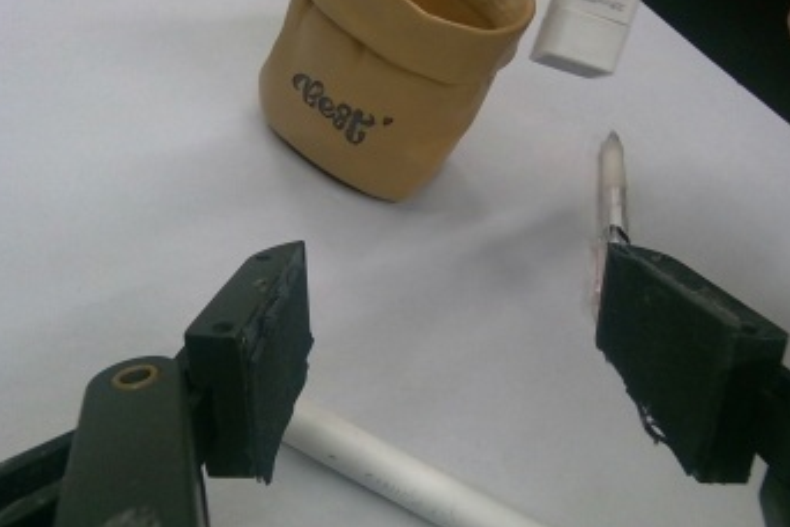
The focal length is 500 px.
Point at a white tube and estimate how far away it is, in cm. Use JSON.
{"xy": [324, 438], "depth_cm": 13.2}
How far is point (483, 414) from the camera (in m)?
0.162
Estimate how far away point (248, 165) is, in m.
0.191
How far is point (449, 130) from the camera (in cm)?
17.7
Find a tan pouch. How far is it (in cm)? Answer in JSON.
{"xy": [384, 61], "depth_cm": 15.4}
